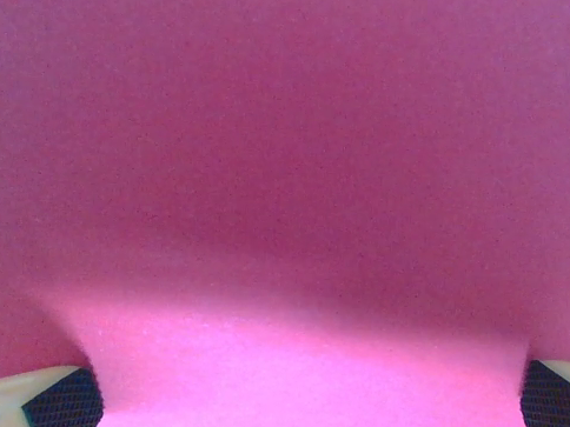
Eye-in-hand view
[INFO] farther target (the spot at x=346, y=13, the spot at x=266, y=311): spot at x=266, y=311
[INFO] the spot at x=231, y=309 → the spot at x=113, y=340 length (centimetres): 2
[INFO] the spot at x=91, y=58-the spot at x=173, y=358 closer to camera: spot at x=91, y=58
[INFO] the spot at x=113, y=340 camera range (centimetres): 9
[INFO] camera range to the spot at x=231, y=309 (centimetres): 9
[INFO] the spot at x=346, y=178 observed depth (centimetres): 7
